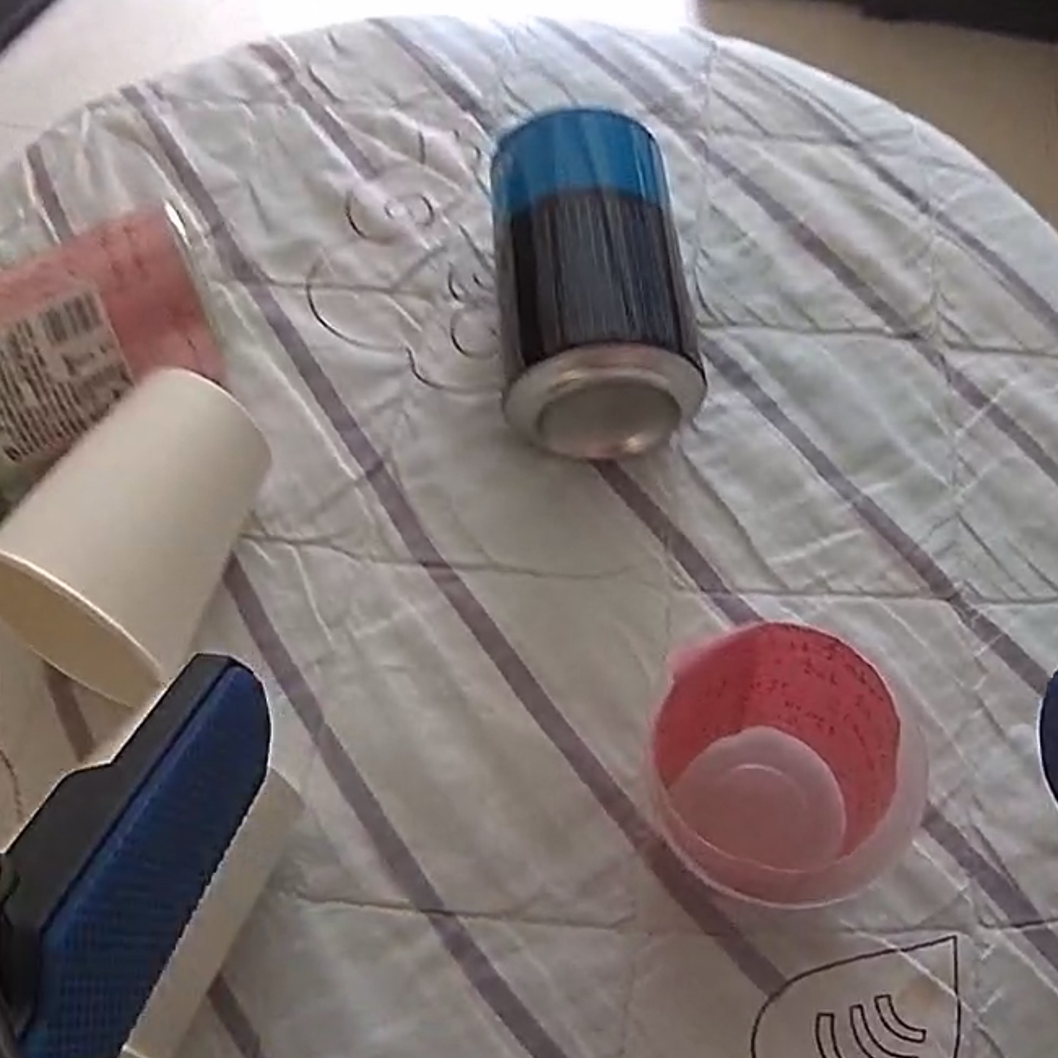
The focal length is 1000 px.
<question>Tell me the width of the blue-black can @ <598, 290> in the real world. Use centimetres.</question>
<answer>roughly 6.2 centimetres</answer>
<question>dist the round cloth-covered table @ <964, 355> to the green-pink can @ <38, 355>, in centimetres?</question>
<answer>roughly 32.7 centimetres</answer>
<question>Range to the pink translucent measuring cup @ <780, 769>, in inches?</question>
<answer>roughly 10.7 inches</answer>
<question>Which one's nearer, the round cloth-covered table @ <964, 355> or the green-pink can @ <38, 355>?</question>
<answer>the green-pink can</answer>
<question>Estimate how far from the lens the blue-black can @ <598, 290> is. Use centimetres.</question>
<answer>roughly 30.2 centimetres</answer>
